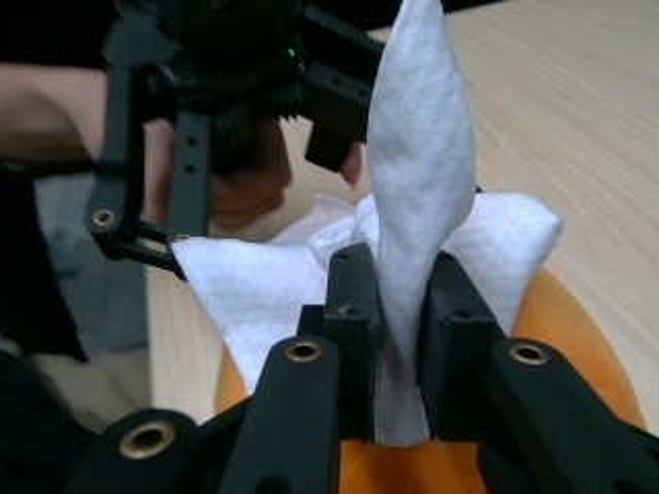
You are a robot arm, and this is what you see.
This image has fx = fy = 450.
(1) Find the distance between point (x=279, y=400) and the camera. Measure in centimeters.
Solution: 5.4 cm.
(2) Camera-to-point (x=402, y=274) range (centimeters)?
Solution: 7.6 cm.
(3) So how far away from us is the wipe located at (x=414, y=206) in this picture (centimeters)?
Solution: 7.2 cm.
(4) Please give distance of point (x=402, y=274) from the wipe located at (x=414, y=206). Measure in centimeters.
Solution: 1.2 cm.
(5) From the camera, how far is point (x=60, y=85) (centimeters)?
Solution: 24.1 cm.
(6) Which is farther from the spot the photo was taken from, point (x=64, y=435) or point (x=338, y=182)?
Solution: Point (x=338, y=182).
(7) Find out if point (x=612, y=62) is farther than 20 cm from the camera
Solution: Yes.
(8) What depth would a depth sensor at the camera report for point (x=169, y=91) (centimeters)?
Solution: 15.3 cm.
